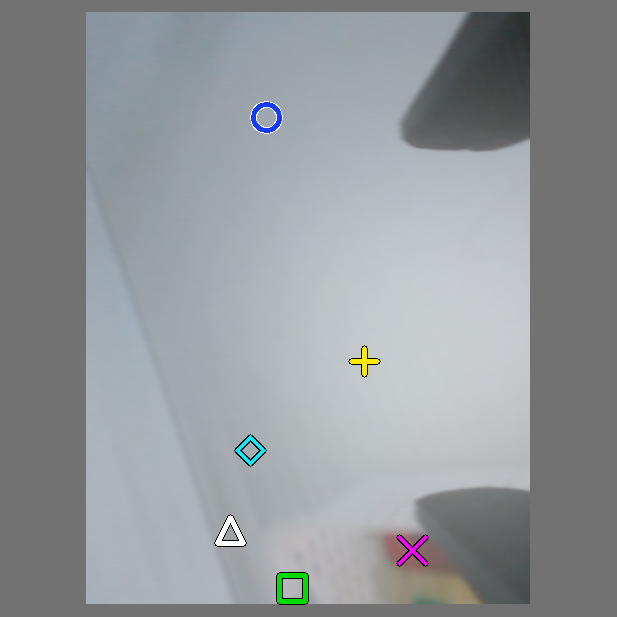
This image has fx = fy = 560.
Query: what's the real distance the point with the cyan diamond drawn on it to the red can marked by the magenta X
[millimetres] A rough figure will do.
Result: About 194mm.
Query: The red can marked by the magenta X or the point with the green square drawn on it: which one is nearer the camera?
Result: The point with the green square drawn on it.
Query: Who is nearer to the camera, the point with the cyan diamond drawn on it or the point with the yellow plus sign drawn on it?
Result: The point with the yellow plus sign drawn on it.
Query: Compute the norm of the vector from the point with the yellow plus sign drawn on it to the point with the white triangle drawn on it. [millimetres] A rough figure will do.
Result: About 249mm.
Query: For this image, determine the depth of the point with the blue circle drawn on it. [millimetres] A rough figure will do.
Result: About 509mm.
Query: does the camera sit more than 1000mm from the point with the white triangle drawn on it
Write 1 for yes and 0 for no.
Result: 0
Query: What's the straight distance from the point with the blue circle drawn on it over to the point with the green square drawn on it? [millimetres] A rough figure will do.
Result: About 384mm.
